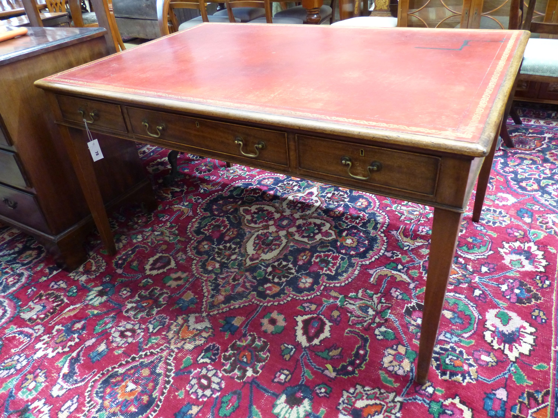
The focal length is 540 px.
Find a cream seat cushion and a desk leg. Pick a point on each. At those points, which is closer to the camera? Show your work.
Cream seat cushion: pixel (368, 22), depth: about 337.2 cm
Desk leg: pixel (436, 283), depth: about 157.8 cm
Compare the depths: 157.8 < 337.2
Answer: desk leg
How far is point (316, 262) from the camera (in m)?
2.296
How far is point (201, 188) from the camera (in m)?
2.968
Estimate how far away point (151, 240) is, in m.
2.557
